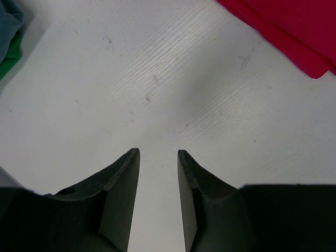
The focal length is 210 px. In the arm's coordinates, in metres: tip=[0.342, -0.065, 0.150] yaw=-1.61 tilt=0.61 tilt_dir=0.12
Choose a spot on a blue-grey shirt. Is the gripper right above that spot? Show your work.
Blue-grey shirt: at (9, 23)
Spot straight below the gripper: (173, 114)
Offset right in the image ≈ -0.168 m
Offset up in the image ≈ 0.105 m
Image right, in the arm's axes = (cos(yaw), sin(yaw)) = (cos(-1.61), sin(-1.61)) = (-0.039, -0.999)
Image up, in the arm's axes = (-sin(yaw), cos(yaw)) = (0.999, -0.039)
Move = offset right × image right + offset up × image up = -0.168 × (-0.039, -0.999) + 0.105 × (0.999, -0.039) = (0.111, 0.164) m
Target = tip + move = (0.342, -0.065) + (0.111, 0.164) = (0.453, 0.099) m
Distance to move = √(0.111² + 0.164²) = 0.198 m
Lined up (within 0.02 m)? 0.198 ≥ 0.02, so no
